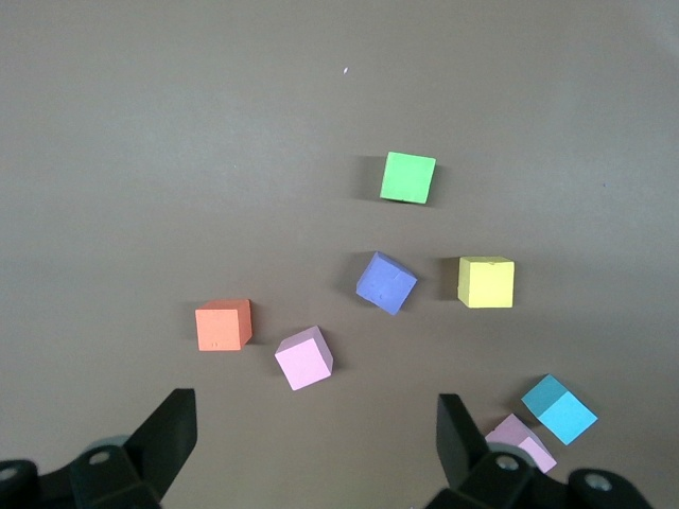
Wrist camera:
From this photo, how wide is the blue block seen at <385, 285>?
Answer: 0.065 meters
Would you mind estimating how wide the light blue cube seen at <557, 408> is?
Answer: 0.058 meters
From where this photo was taken, how far away is the blue block seen at <385, 285>?
Answer: 0.556 meters
